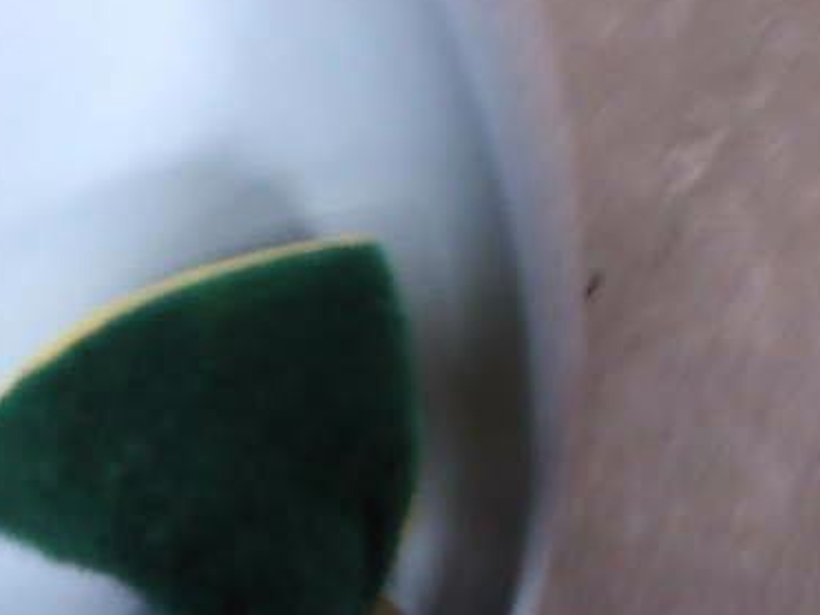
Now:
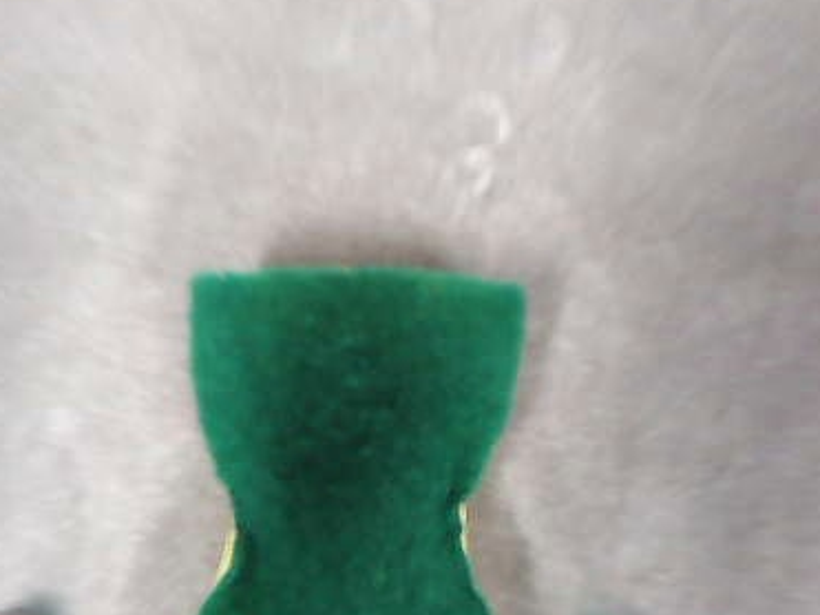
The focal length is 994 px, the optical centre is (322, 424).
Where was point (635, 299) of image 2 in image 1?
[769, 311]
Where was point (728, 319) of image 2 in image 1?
out of view
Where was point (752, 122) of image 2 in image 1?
out of view
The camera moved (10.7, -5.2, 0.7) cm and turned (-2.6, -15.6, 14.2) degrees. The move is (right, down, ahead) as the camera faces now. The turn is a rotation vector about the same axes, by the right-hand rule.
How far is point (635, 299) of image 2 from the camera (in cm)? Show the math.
Same point in image 1: (769, 311)
Lens distortion: small
With the camera's turn undone = (769, 311) rotated by (2.6, 15.6, -14.2) degrees = (1094, 76)
Parallax in x = 1094 − 635 = 459 px
Pixels from centre = 1094 − 322 = 772 px
Depth = (focal length × move right − pixels from centre × move ahead) / parallax = (994 × 10.7 − 772 × 0.7) / 459 = (10635.8 − 540.4) / 459 = 10095.4 / 459 = 22.0 cm
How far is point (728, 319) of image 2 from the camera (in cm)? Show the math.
Same point in image 1: out of view, so can't triangulate
Depth by eye ≈ 22.0 cm
